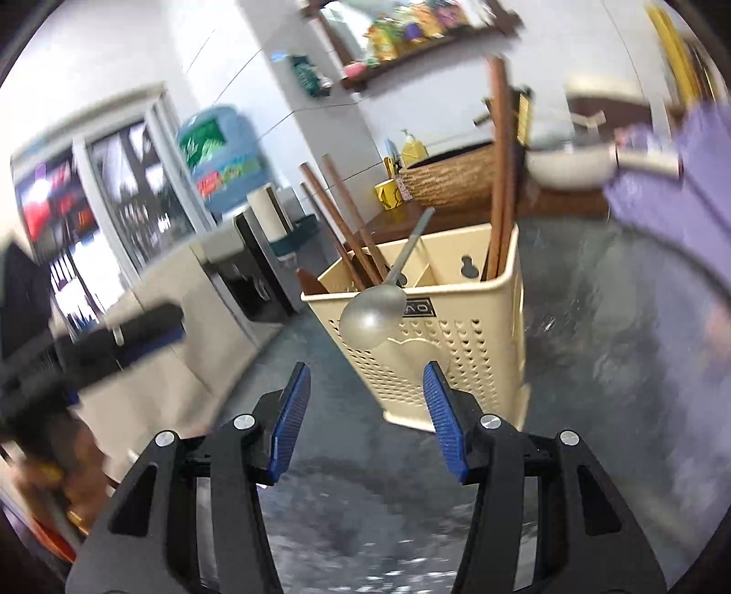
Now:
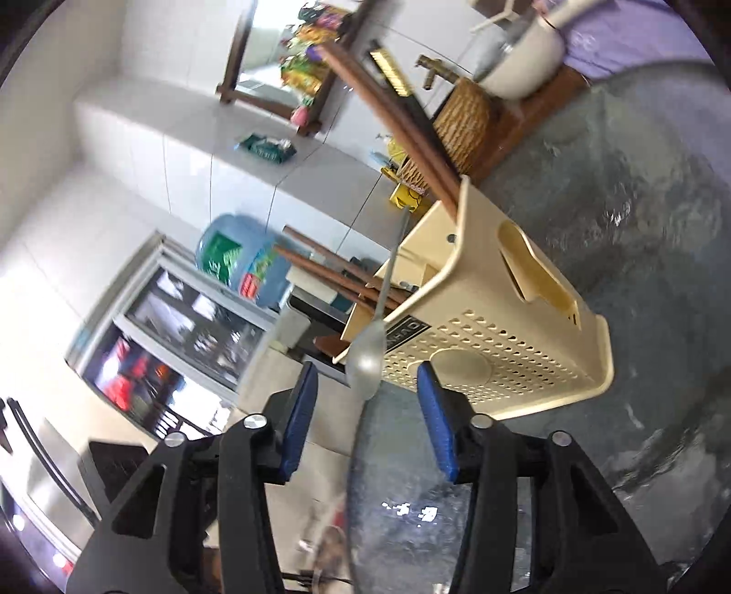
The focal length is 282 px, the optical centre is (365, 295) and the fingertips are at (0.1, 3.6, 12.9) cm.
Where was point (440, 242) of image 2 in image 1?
[453, 256]
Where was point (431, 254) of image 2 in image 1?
[439, 260]
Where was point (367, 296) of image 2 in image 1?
[355, 258]
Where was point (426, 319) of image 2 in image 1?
[439, 308]
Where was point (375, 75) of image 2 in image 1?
[510, 109]
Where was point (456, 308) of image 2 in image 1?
[470, 314]
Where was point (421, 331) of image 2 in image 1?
[423, 315]
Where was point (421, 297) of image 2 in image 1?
[452, 290]
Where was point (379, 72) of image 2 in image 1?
[514, 110]
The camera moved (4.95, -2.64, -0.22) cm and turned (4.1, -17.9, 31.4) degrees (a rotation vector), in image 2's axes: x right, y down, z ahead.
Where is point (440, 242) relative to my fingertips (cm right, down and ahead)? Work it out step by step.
Match in image 1: (453, 256)
Lens distortion: small
With the camera's turn undone = (453, 256) rotated by (-4.1, 17.9, -31.4) degrees = (522, 200)
Shift in x = 522 - 440 = 82 px
Pixels from centre = 522 - 365 = 157 px
Depth = (focal length * move right - pixels from centre * move ahead) / shift = (282 * 4.95 - 157 * (-0.22)) / 82 = (1395.9 - (-34.54)) / 82 = 1430.44 / 82 = 17.4 cm
Right of the camera ~ 4.8 cm
Down from the camera ~ -3.4 cm
Offset = (right, down, depth) - fingertips = (4.8, -3.4, 17.4) - (0.1, 3.6, 12.9) = (4.7, -7.0, 4.5) cm
Between the fingers? no
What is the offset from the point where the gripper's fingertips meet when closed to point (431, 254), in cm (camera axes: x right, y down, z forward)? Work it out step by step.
Match in image 1: (439, 260)
Lens distortion: small
With the camera's turn undone = (439, 260) rotated by (-4.1, 17.9, -31.4) degrees = (510, 214)
Shift in x = 510 - 431 = 79 px
Pixels from centre = 510 - 365 = 145 px
Depth = (focal length * move right - pixels from centre * move ahead) / shift = (282 * 4.95 - 145 * (-0.22)) / 79 = (1395.9 - (-31.9)) / 79 = 1427.8 / 79 = 18.1 cm
Right of the camera ~ 4.4 cm
Down from the camera ~ -2.7 cm
Offset = (right, down, depth) - fingertips = (4.4, -2.7, 18.1) - (0.1, 3.6, 12.9) = (4.3, -6.3, 5.2) cm
Between the fingers? no
